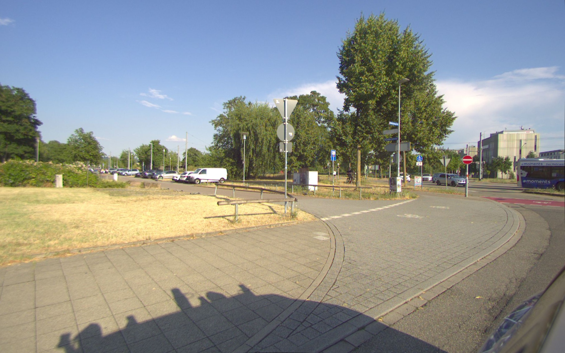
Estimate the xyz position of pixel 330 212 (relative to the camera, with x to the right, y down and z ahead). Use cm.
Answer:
(181, 133, 1034)

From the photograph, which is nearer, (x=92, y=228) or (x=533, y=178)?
(x=92, y=228)

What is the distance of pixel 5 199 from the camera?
10865mm

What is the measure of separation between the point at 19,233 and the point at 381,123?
21.0 m

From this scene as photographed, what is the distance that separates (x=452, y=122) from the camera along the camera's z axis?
27648mm

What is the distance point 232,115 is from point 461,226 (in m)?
34.8

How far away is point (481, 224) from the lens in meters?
8.53

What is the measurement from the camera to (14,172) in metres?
17.9

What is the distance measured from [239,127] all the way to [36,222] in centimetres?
3251

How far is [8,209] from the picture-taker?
870 centimetres

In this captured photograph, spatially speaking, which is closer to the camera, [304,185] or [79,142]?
[304,185]

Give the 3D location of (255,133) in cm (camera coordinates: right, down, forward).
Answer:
(-300, -506, 3834)

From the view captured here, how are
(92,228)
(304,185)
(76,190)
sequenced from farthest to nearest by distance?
(304,185), (76,190), (92,228)

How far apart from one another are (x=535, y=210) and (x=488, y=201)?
3.69 m

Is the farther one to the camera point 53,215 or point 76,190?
point 76,190

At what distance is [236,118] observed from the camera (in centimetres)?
4033

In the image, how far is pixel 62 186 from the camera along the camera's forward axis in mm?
19195

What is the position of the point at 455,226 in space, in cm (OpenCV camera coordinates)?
(487, 142, 806)

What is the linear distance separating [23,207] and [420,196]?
18.5 meters

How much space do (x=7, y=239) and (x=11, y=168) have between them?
17.3m

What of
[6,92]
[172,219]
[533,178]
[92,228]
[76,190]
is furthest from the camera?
[6,92]

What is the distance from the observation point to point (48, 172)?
19.1 metres

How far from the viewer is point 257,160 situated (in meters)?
40.1
